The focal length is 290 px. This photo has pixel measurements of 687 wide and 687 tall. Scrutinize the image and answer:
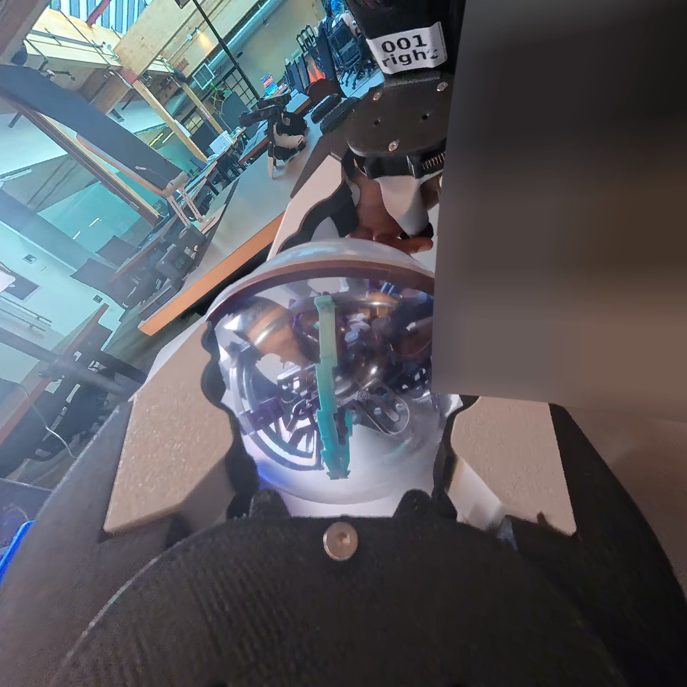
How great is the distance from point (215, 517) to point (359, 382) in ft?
0.25

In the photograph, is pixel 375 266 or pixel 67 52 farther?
pixel 67 52

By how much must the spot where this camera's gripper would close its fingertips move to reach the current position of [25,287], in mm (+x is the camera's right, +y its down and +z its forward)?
(-4808, -831, 4201)

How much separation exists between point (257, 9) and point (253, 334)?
24.003ft

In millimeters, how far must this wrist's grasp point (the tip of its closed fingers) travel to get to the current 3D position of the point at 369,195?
114

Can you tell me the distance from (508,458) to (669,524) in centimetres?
14.1

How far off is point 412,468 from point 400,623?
0.369ft

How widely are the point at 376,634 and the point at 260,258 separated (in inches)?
26.91

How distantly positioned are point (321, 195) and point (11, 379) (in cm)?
557.9

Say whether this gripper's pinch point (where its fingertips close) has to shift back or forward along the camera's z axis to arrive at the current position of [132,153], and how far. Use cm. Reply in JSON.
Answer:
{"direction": "forward", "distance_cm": 78.1}

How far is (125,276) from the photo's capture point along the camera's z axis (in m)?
3.55

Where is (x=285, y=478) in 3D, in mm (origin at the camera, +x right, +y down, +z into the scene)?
(-31, 71, 152)

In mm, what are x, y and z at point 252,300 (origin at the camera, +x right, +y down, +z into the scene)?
(-39, -19, 123)

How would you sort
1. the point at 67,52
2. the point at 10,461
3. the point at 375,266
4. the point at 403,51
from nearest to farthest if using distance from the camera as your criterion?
1. the point at 375,266
2. the point at 403,51
3. the point at 10,461
4. the point at 67,52

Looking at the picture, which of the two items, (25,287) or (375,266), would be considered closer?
(375,266)

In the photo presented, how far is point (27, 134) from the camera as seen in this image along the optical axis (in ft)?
16.08

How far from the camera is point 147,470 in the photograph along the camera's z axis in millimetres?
65

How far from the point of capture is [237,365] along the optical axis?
0.445 feet

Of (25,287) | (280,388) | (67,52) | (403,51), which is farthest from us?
(67,52)

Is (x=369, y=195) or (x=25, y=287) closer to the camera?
(x=369, y=195)

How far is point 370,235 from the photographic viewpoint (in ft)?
0.76

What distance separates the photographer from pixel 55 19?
16.006 feet

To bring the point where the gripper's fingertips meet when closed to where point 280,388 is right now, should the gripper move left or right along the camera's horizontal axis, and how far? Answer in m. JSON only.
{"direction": "left", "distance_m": 0.030}

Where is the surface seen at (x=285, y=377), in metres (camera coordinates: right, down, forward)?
(-0.027, 0.016, 0.135)

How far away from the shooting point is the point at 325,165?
19.4cm

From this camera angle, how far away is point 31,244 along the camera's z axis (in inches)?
186.32

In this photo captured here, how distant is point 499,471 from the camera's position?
2.59 inches
